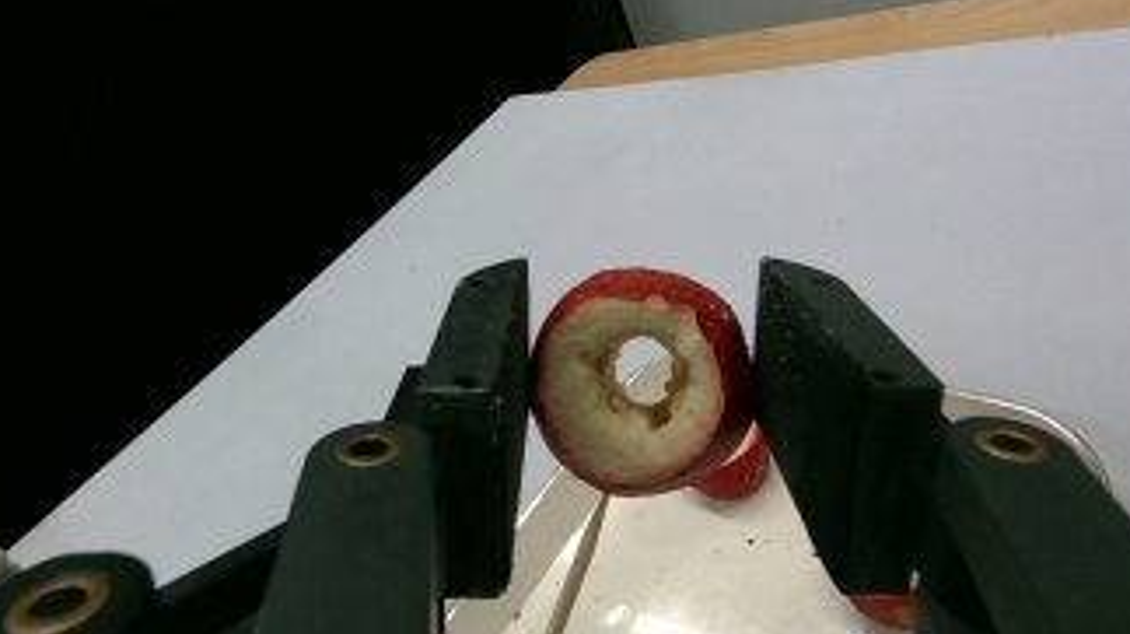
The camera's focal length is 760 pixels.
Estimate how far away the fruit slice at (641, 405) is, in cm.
8.4
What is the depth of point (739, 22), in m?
1.638
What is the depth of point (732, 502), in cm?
23.4
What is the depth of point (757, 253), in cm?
32.7
